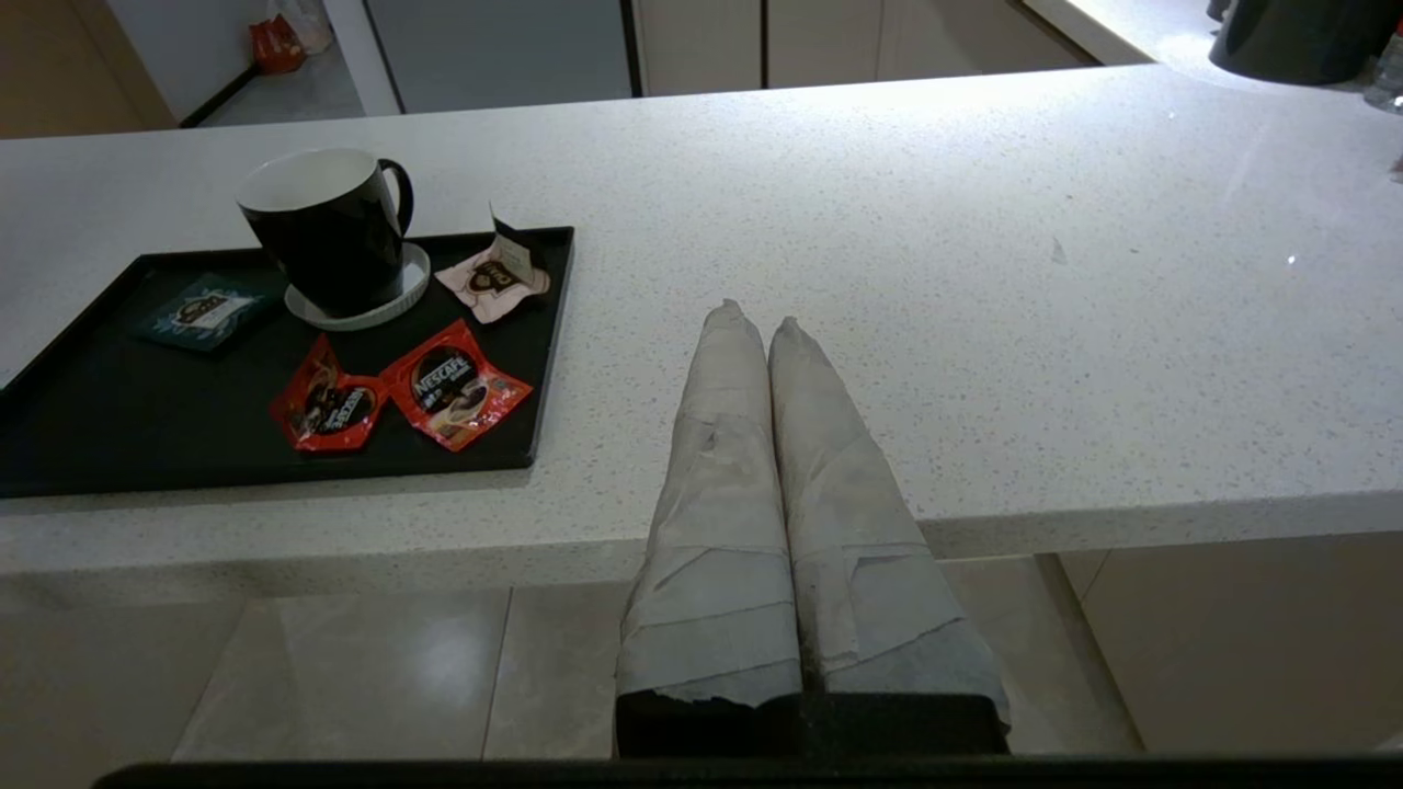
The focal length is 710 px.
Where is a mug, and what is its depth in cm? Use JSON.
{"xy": [329, 226], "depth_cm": 43.8}
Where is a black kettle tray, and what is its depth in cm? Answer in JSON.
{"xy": [134, 414], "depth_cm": 41.7}
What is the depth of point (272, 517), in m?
0.36
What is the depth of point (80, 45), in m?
2.06
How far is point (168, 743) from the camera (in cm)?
109.6
